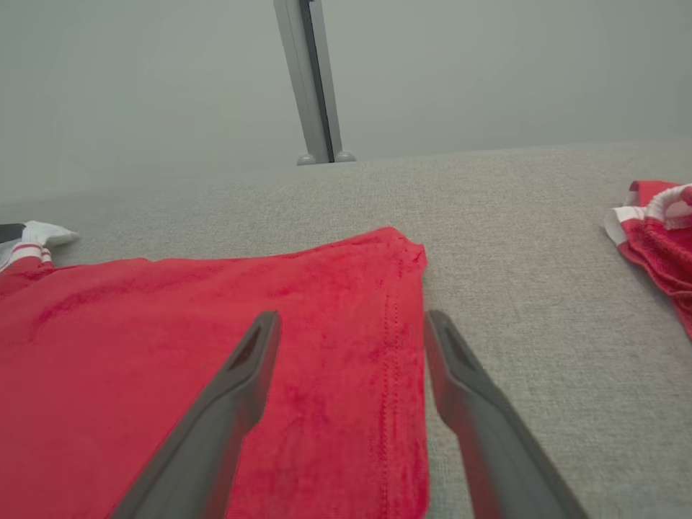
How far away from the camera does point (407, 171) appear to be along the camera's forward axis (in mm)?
323

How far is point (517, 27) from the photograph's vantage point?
1.765 ft

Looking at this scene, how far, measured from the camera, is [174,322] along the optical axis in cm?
18.9

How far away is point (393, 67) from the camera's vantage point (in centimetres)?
59.2

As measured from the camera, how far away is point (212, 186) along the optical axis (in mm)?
355

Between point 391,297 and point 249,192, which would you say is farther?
point 249,192

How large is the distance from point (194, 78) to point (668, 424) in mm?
740

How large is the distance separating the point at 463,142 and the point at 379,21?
237mm

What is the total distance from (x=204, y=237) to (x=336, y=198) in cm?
10.8

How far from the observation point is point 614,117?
0.60 m

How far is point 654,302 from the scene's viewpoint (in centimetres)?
17.3

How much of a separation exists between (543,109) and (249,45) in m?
0.49

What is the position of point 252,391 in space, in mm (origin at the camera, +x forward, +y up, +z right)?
(78, -30, -21)

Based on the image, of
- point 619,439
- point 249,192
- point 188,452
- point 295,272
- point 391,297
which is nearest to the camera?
point 188,452

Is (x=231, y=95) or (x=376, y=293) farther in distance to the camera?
(x=231, y=95)

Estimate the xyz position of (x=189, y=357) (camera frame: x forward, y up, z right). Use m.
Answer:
(0.173, -0.049, -0.078)

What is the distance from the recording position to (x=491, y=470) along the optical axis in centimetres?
6.1

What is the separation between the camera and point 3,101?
0.68 metres

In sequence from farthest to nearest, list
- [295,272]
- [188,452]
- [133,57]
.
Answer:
[133,57] > [295,272] > [188,452]

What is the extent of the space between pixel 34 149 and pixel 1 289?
0.71 metres

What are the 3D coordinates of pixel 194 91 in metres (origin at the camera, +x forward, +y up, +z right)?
(0.646, 0.298, -0.270)

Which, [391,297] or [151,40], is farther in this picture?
[151,40]

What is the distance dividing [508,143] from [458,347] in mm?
649
